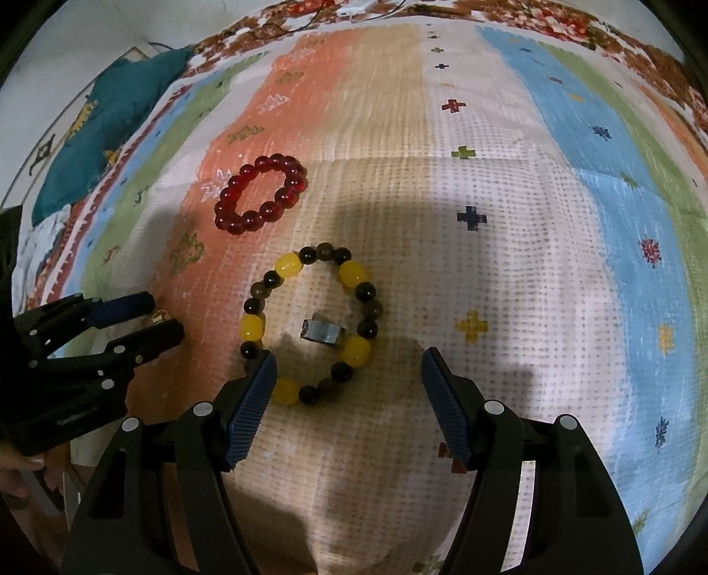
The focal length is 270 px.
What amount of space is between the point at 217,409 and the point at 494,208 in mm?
158

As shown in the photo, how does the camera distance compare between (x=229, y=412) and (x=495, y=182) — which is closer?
(x=229, y=412)

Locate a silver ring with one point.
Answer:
(322,332)

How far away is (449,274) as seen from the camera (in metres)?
0.125

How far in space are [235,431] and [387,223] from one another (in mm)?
121

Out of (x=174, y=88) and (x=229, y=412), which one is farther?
(x=174, y=88)

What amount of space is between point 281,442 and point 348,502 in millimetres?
42

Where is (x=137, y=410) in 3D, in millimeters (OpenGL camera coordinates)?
(-150, -84, -131)

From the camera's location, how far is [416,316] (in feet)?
0.397

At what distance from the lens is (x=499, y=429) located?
0.201 ft

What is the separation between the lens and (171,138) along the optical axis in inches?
11.22

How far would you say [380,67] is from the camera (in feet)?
0.748

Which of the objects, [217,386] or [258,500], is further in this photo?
[217,386]

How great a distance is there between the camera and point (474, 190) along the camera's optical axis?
0.138m

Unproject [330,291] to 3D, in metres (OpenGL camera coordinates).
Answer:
(-0.011, -0.001, -0.136)

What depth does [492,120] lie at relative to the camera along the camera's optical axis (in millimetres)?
159

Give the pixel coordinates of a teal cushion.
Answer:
[102,128]

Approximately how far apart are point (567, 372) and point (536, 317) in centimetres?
3.1

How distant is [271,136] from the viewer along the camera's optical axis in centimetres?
20.7
